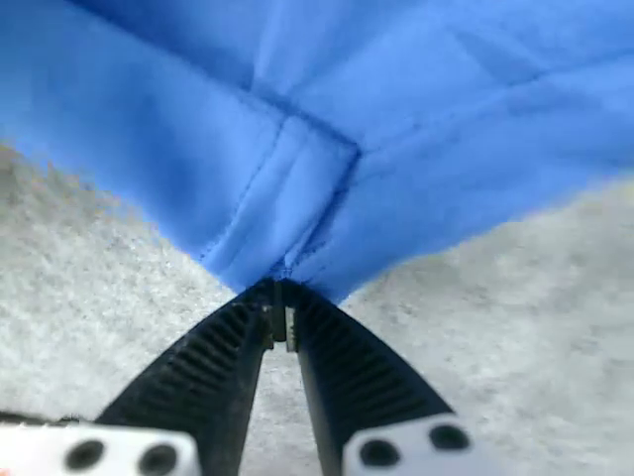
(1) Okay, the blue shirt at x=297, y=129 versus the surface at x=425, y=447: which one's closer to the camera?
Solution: The surface at x=425, y=447
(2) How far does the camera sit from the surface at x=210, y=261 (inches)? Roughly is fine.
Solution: Roughly 6 in
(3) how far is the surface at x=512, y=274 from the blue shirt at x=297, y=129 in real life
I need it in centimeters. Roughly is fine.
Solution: Roughly 7 cm
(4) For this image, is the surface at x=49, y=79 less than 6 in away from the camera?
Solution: Yes
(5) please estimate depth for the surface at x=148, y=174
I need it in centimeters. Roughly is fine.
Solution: Roughly 13 cm
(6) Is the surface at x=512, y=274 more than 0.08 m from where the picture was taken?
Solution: Yes
